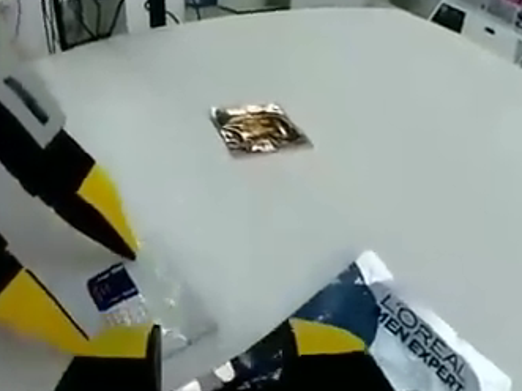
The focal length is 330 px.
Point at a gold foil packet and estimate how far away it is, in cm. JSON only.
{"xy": [251, 130], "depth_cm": 26.4}
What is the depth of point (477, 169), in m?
0.233
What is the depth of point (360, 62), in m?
0.405
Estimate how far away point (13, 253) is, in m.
0.165
